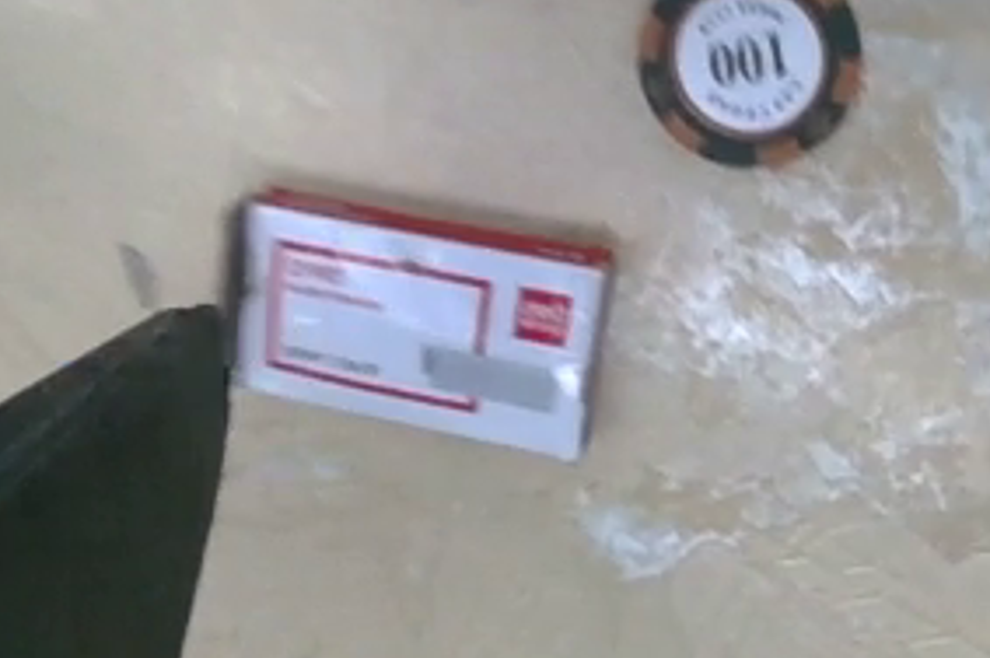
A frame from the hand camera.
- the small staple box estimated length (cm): 7.1
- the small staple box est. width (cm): 4.1
